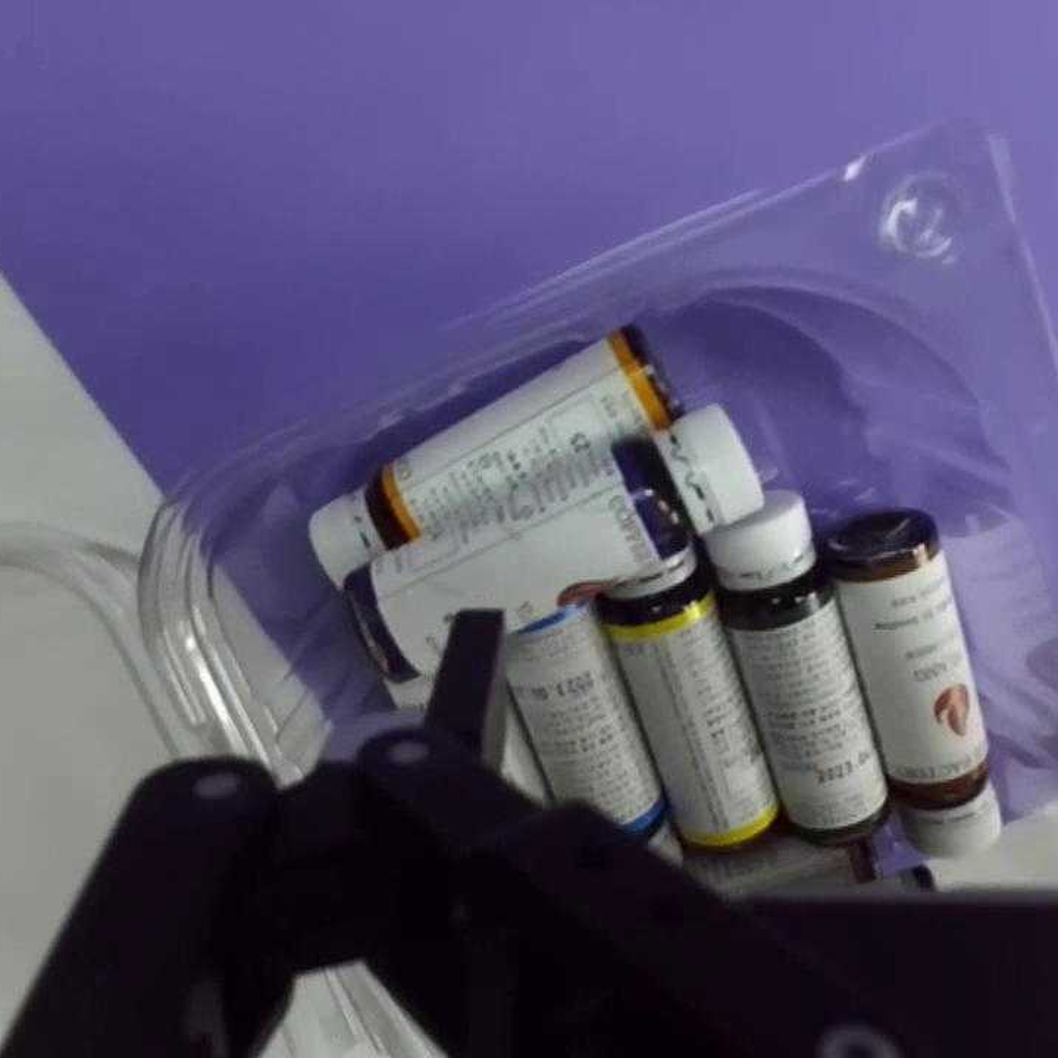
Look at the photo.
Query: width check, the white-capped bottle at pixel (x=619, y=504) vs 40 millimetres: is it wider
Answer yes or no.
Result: no
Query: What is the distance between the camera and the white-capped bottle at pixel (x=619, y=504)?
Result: Estimated at 19.4 centimetres.
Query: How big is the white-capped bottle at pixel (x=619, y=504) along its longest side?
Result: I make the white-capped bottle at pixel (x=619, y=504) about 8.1 centimetres.
